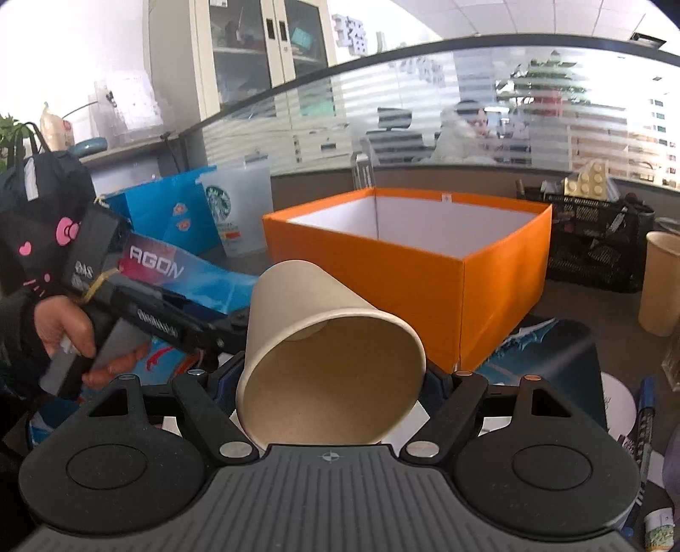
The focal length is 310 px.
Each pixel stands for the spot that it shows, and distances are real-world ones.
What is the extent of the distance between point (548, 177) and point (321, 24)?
4.842ft

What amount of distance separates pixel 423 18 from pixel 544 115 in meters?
3.947

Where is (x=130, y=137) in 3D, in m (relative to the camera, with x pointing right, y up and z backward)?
(-0.681, 0.501, -0.860)

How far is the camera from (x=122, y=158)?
994 mm

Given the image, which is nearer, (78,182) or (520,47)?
(520,47)

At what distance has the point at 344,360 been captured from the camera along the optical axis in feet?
0.467

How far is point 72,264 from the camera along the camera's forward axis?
0.600 ft

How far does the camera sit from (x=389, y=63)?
0.453m

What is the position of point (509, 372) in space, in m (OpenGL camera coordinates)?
(0.143, -0.071, -0.212)

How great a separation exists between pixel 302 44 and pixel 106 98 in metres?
0.892

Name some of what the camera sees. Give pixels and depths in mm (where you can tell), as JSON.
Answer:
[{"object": "open orange box", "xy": [382, 280], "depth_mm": 232}, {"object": "black mesh basket", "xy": [595, 237]}, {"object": "blue bag", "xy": [169, 212], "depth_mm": 599}, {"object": "tan paper cup", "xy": [323, 352], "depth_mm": 153}]

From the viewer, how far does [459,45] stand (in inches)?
14.33

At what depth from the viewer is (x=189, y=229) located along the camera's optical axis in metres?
0.649

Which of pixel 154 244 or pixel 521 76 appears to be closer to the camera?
pixel 521 76

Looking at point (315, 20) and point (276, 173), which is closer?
point (276, 173)

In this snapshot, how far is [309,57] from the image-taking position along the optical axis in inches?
48.04

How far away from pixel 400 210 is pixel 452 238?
0.098m

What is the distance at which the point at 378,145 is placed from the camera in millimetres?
542
